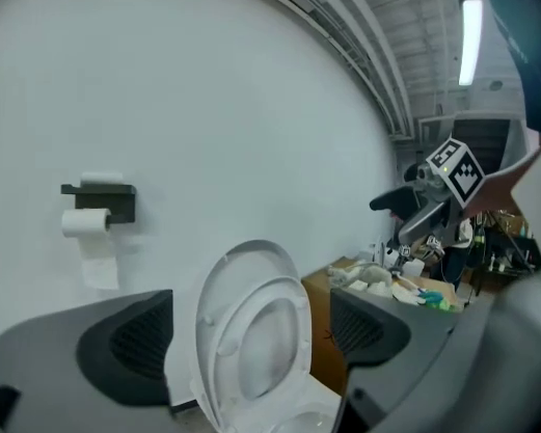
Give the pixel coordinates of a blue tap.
blue tap not visible
